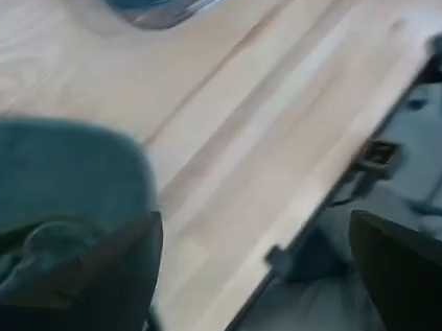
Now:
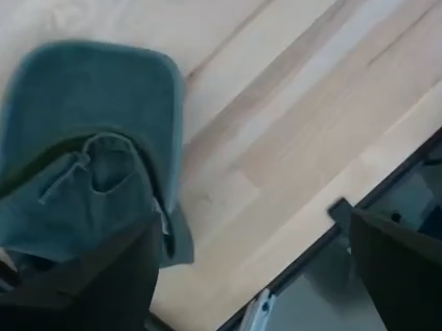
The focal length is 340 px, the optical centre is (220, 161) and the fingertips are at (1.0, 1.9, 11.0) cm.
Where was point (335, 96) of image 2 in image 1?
[266, 158]
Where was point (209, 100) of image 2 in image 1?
[160, 171]
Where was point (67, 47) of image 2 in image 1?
[2, 128]
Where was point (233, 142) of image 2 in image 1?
[182, 211]
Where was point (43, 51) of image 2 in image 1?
out of view
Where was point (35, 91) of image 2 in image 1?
out of view
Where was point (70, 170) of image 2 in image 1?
[11, 274]
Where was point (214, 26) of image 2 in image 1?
[163, 98]
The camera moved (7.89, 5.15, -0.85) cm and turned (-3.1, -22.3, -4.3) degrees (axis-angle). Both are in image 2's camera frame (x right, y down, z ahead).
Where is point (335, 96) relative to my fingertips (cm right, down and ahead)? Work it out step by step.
In image 1: (266, 158)
Lens distortion: small
Corrected for the turn = (266, 158) rotated by (3.1, 22.3, 4.3) degrees = (417, 147)
Disparity in x = 417 − 335 = 82 px
Pixels from centre = 417 − 220 = 197 px
Depth = (focal length × move right − pixels from centre × move ahead) / disparity = (340 × 7.89 − 197 × (-0.85)) / 82 = (2682.6 − (-167.45)) / 82 = 2850.05 / 82 = 34.8 cm
Right of the camera = (x − centre x) × depth / focal length = (335 − 220) × 34.8 / 340 = 11.8 cm
Down from the camera = (y − centre y) × depth / focal length = (96 − 161) × 34.8 / 340 = -6.7 cm
From the fingertips = (right, down, depth) − fingertips = (11.8, -6.7, 34.8) − (1.0, 1.9, 11.0) = (10.8, -8.6, 23.8) cm
Between the fingers? no
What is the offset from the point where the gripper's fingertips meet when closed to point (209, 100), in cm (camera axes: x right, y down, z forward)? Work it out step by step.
In image 1: (160, 171)
Lens distortion: small
Corrected for the turn = (160, 171) rotated by (3.1, 22.3, 4.3) degrees = (294, 153)
Disparity in x = 294 − 209 = 85 px
Pixels from centre = 294 − 220 = 74 px
Depth = (focal length × move right − pixels from centre × move ahead) / disparity = (340 × 7.89 − 74 × (-0.85)) / 85 = (2682.6 − (-62.9)) / 85 = 2745.5 / 85 = 32.3 cm
Right of the camera = (x − centre x) × depth / focal length = (209 − 220) × 32.3 / 340 = -1.0 cm
Down from the camera = (y − centre y) × depth / focal length = (100 − 161) × 32.3 / 340 = -5.8 cm
From the fingertips = (right, down, depth) − fingertips = (-1.0, -5.8, 32.3) − (1.0, 1.9, 11.0) = (-2.0, -7.7, 21.3) cm
Between the fingers? no
